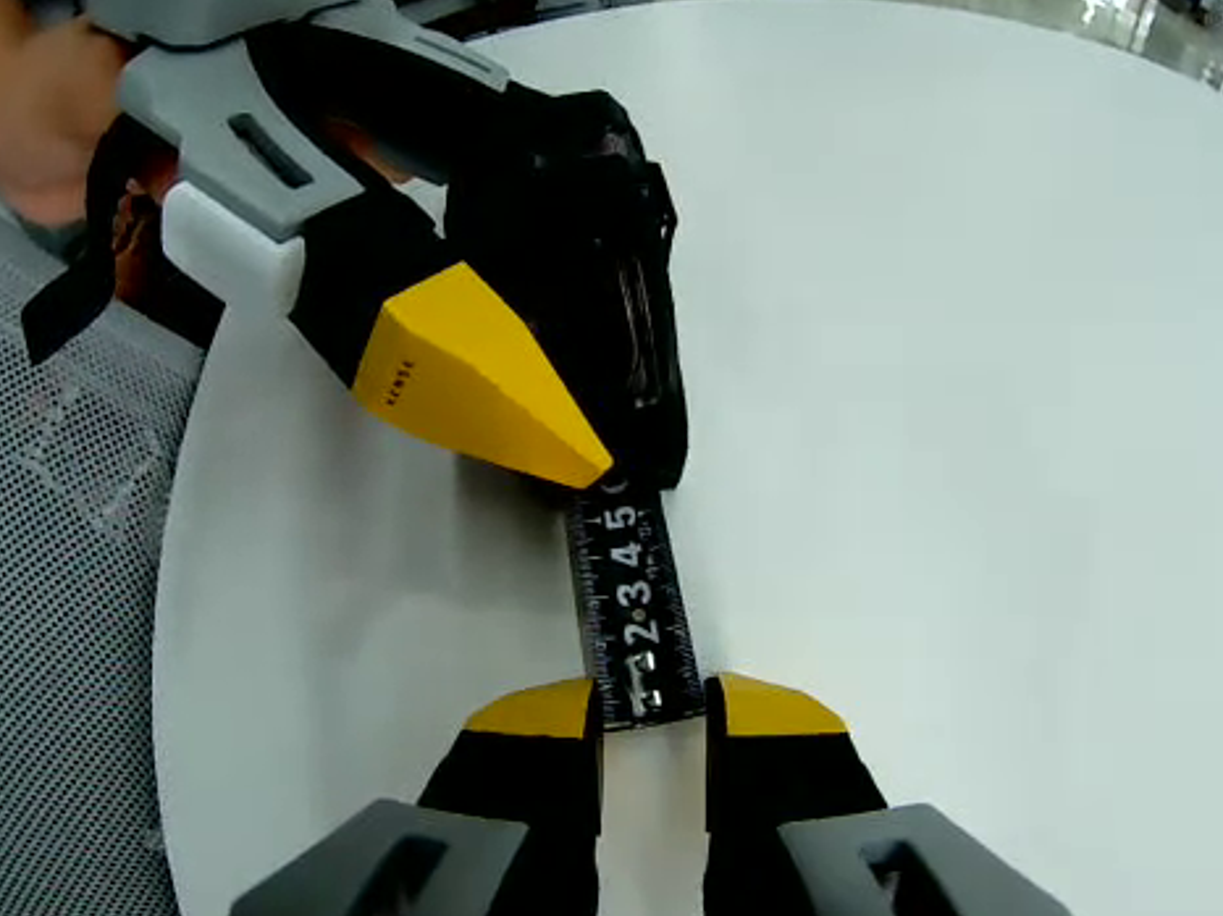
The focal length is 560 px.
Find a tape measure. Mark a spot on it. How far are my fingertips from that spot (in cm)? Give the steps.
Where the fingertips would meet: at (675, 656), depth ≈ 12.5 cm
Tape measure: at (636, 633), depth ≈ 11.0 cm
Forward = object depth - fingertip depth = 11.0 - 12.5 = -1.5 cm
Right of the fingertips ≈ -0.9 cm
Down from the fingertips ≈ -1.3 cm
Distance = √(forward² + right² + down²) = √((-1.5)² + (-0.9)² + (-1.3)²) = 2.2 cm
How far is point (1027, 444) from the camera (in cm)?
14.6
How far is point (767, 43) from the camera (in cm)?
29.2
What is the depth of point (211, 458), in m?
0.170
